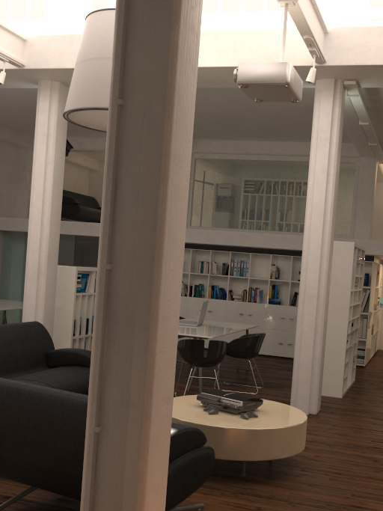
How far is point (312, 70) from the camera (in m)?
8.68
